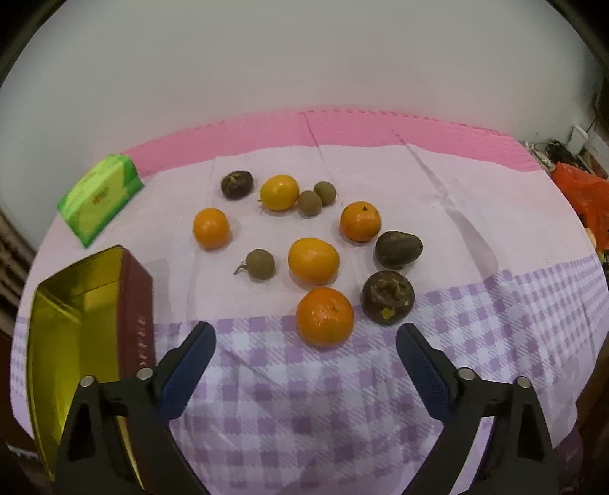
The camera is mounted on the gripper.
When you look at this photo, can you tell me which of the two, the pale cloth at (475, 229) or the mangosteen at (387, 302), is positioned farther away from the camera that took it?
The pale cloth is deeper.

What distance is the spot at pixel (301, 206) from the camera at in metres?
0.231 meters.

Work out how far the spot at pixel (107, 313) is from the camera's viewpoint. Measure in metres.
I'd say 0.172 meters.

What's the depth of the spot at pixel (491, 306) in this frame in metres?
I'd estimate 0.175 meters.

